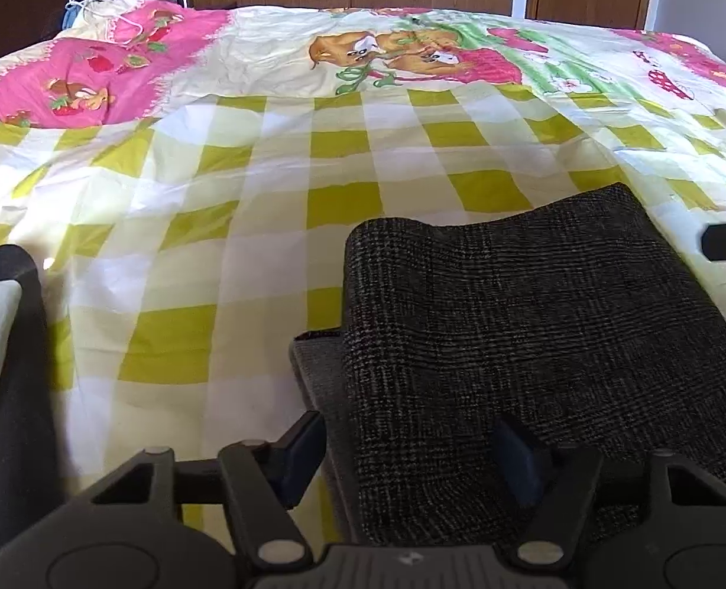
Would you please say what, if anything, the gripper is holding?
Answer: Nothing; its jaws look open and empty.
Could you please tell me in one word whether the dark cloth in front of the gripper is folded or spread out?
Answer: Folded
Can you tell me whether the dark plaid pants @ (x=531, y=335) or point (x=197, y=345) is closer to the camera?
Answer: The dark plaid pants @ (x=531, y=335)
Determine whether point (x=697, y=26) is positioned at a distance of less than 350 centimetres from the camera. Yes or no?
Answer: Yes
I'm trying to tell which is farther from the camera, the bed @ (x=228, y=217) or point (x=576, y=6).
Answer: Point (x=576, y=6)
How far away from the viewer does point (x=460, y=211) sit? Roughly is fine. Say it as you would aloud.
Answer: Thirty-one centimetres
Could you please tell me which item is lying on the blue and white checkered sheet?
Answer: The checkered sheet is yellow-green and white, not blue; a dark patterned cloth lies on it.
